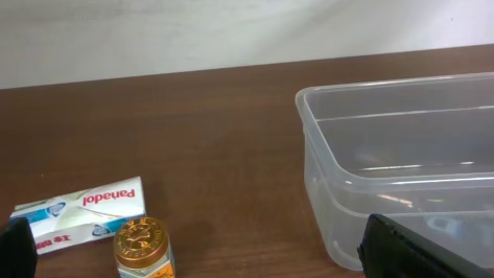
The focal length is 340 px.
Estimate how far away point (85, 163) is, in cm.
41.6
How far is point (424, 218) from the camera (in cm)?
21.1
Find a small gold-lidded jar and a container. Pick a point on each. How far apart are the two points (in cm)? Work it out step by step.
Small gold-lidded jar: pixel (141, 245), depth ≈ 23.8 cm
Container: pixel (420, 143), depth ≈ 32.4 cm
Gap in the image plane ≈ 26.1 cm
Depth gap = 32.4 − 23.8 = 8.6 cm
Distance = √(gap in the image plane² + depth gap²) = √(26.1² + 8.6²) = 27.5 cm
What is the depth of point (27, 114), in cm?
55.1
